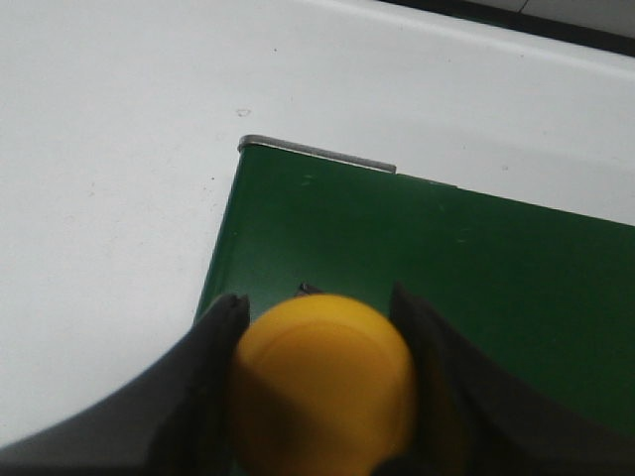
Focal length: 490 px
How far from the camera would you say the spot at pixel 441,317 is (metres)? Approximately 0.108 metres
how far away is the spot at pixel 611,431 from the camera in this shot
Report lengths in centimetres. Approximately 6.8 centimetres
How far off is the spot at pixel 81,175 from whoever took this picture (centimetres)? Approximately 30.3 centimetres
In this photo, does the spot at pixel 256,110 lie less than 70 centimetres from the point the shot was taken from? Yes
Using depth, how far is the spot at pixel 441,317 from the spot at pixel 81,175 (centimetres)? Approximately 26.6 centimetres
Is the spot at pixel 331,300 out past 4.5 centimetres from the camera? Yes
